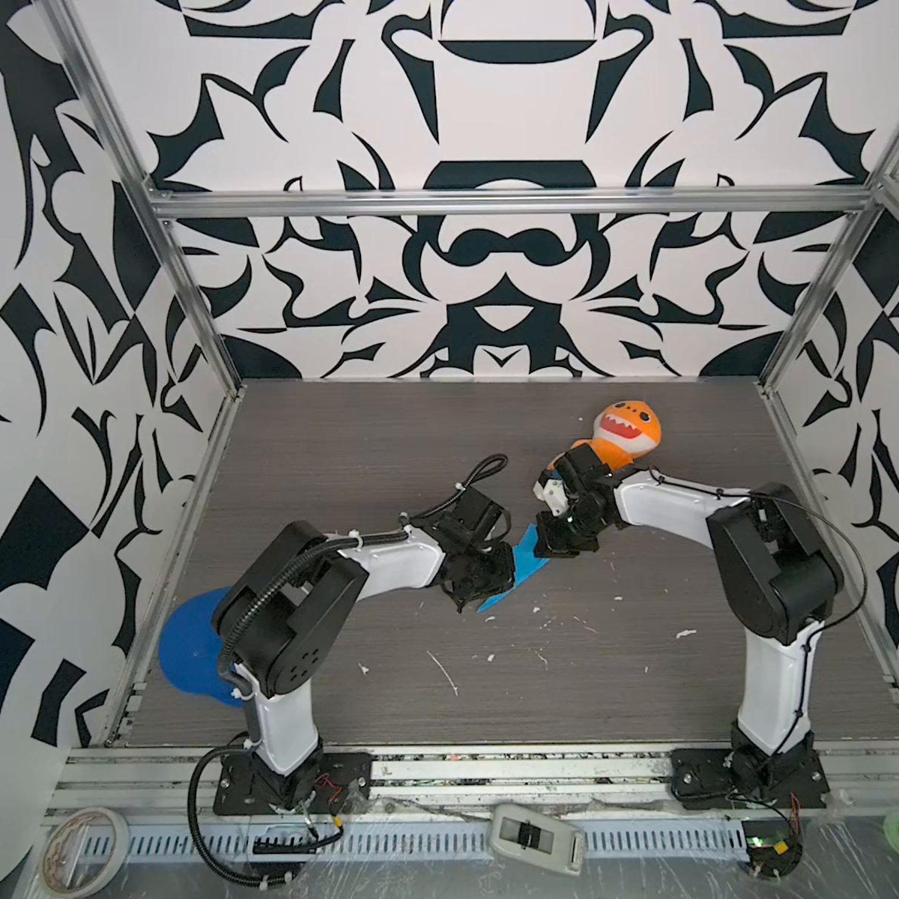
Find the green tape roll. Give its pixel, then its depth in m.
(893, 820), 0.726 m
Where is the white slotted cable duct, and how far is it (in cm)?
(195, 844), 69.2 cm
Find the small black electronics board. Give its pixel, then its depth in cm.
(775, 849), 71.4 cm
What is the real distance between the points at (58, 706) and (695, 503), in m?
0.87
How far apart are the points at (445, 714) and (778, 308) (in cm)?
99.3
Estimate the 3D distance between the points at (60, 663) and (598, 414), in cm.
93.7
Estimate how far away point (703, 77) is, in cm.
83.3
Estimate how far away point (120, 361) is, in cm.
90.7
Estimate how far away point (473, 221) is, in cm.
101.1
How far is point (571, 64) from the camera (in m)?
0.81
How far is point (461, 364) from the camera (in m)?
1.26
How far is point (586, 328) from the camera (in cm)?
119.1
